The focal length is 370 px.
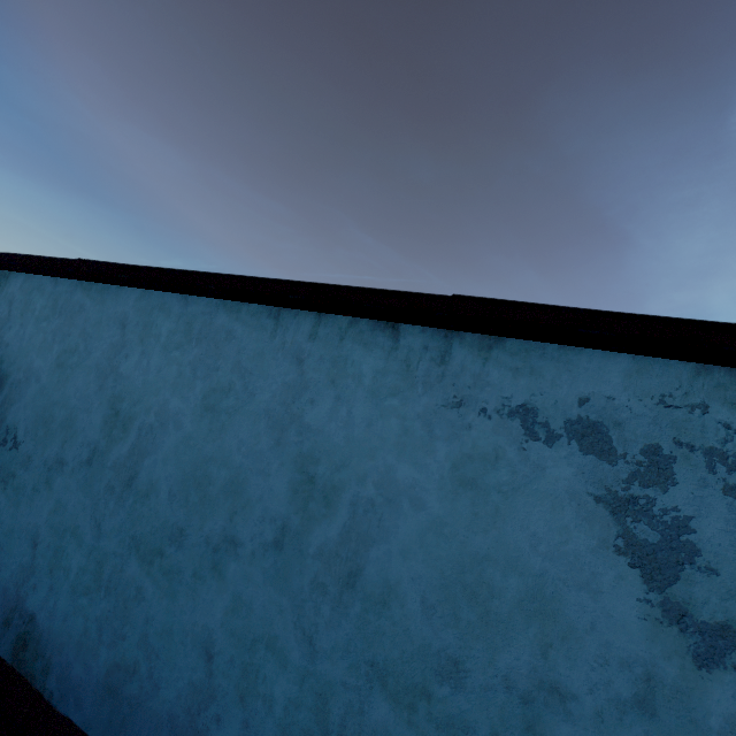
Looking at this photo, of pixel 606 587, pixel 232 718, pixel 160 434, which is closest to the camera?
pixel 606 587

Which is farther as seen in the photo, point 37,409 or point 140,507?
point 37,409

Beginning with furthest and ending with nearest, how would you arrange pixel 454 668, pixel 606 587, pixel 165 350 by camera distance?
pixel 165 350 > pixel 454 668 > pixel 606 587

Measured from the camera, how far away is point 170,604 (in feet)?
10.5

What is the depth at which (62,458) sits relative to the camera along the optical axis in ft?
13.5

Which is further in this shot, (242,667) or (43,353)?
(43,353)

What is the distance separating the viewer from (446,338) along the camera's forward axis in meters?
2.99

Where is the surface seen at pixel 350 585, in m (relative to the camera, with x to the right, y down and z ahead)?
(-0.13, 1.62, 2.73)

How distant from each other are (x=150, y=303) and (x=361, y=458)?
3.21 meters

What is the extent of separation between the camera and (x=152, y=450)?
371cm

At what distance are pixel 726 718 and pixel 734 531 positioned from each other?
3.09 feet

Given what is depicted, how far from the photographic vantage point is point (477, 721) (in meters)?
2.27

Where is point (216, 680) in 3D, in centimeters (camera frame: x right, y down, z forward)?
(-118, 244, 288)

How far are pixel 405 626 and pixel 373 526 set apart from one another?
0.67 meters

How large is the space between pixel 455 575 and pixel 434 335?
1768mm

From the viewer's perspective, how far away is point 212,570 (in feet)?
10.3

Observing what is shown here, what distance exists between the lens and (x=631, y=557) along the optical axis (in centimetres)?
223

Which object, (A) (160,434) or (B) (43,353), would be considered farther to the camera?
(B) (43,353)

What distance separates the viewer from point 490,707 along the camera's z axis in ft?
7.44

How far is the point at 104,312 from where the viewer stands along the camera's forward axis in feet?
15.0

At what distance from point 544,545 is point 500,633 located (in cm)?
62

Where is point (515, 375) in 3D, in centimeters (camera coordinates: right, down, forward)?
(110, 6, 273)

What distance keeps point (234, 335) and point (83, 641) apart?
314 cm
